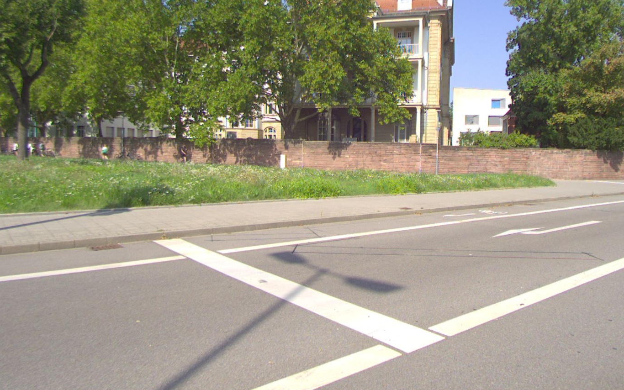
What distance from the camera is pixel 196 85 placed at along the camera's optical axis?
112 feet

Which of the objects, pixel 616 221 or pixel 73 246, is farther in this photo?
pixel 616 221

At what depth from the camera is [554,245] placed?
8105mm

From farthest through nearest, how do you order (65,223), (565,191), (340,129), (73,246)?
(340,129) > (565,191) > (65,223) > (73,246)

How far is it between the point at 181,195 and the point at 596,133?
3419 centimetres

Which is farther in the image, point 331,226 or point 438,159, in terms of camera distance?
point 438,159

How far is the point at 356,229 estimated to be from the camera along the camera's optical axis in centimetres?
993

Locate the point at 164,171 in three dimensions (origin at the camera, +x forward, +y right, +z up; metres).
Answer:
(17.89, -5.79, 0.88)

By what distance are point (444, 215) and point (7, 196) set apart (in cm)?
1084

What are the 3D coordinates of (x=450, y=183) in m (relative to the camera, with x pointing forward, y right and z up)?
(19.87, 6.09, 0.51)

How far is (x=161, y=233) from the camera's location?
28.5ft

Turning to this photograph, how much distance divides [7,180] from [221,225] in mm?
7655

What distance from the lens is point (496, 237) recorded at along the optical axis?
9036 millimetres

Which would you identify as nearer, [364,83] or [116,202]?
[116,202]

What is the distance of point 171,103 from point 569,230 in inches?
1298

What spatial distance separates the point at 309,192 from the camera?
14.6 meters

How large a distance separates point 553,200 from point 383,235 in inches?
456

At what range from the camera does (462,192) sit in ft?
61.2

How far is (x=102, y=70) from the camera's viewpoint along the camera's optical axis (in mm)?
36868

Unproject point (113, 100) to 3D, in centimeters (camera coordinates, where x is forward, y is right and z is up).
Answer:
(4678, -2048, 939)

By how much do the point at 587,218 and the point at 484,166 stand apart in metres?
21.9

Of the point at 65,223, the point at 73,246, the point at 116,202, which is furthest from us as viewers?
the point at 116,202

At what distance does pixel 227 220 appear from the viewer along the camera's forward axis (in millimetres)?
10058
